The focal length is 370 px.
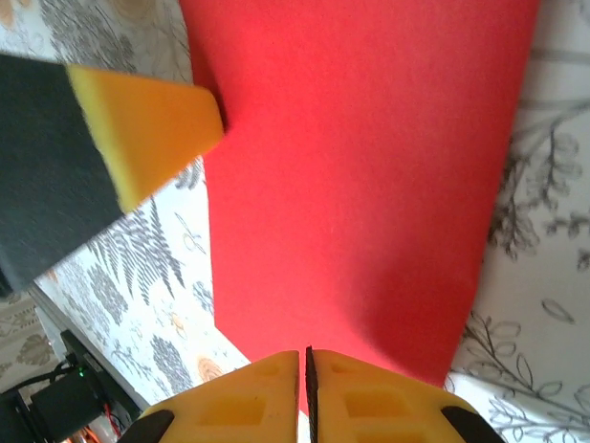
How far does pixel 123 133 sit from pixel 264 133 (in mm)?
36

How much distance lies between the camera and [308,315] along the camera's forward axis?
0.396 ft

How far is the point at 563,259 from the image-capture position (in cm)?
6.5

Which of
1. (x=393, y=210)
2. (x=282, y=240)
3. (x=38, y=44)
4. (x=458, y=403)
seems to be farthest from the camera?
(x=38, y=44)

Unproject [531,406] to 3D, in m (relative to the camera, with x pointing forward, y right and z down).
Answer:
(0.080, 0.052, 0.041)

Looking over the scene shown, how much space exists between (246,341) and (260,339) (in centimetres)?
1.3

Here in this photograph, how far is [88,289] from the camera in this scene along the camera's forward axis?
329 mm

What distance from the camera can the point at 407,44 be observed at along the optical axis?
69 millimetres

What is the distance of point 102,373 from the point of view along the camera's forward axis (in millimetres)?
421

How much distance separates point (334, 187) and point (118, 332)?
0.290 m

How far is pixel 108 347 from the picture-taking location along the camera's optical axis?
14.37 inches

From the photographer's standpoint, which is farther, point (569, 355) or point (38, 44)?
point (38, 44)

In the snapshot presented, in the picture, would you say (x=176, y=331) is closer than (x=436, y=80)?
No

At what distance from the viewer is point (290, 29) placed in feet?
0.282

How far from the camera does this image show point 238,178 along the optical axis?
121 mm

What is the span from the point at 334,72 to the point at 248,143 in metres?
0.038

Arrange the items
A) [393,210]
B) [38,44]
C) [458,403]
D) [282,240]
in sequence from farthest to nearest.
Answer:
[38,44] → [282,240] → [393,210] → [458,403]

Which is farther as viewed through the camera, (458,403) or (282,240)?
(282,240)

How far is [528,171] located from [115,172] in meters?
0.087

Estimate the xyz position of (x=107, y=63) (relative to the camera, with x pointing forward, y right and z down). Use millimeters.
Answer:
(153, -77, -65)

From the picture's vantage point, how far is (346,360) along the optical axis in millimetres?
82

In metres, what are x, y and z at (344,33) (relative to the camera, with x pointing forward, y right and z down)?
(0.077, 0.010, -0.039)

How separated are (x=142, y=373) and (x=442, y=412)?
307 mm
